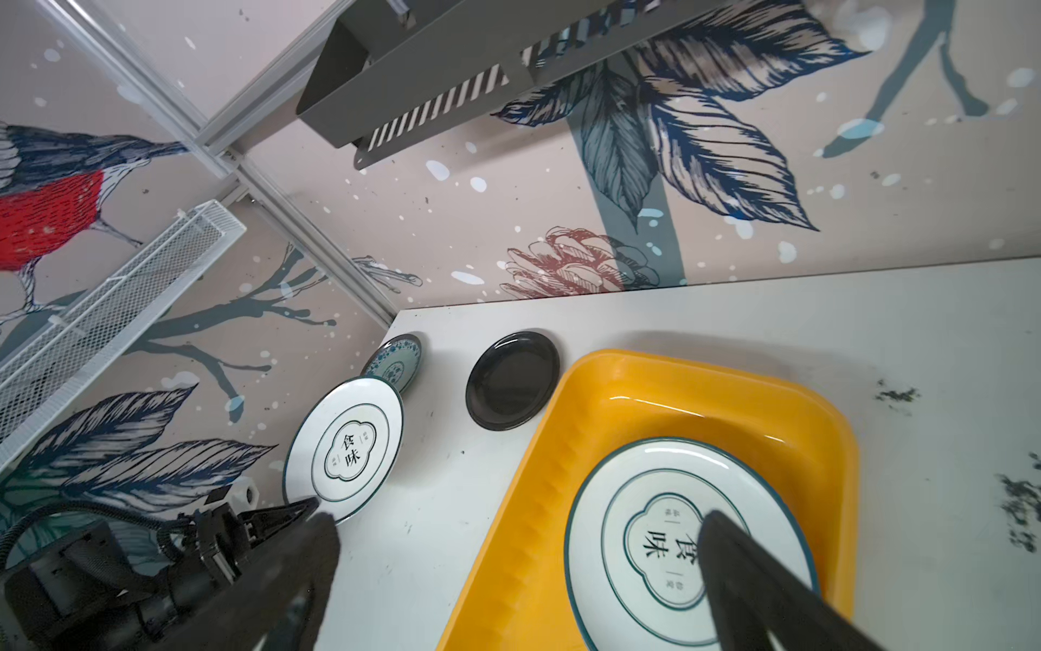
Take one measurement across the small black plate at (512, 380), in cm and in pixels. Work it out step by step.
Real size ≈ 15.1 cm
Edges: (473, 420), (551, 341)
Size in the image = sqrt((551 - 473)^2 + (420 - 341)^2) = 111 px
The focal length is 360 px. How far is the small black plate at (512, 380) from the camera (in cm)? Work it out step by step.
Distance from the camera = focal length * real size / size in the image = 360 * 15.1 / 111 = 49.0 cm
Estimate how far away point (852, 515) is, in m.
0.236
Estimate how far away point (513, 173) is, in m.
0.483
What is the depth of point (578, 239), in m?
0.525
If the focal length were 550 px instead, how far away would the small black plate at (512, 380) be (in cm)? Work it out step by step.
Distance from the camera = focal length * real size / size in the image = 550 * 15.1 / 111 = 74.8 cm
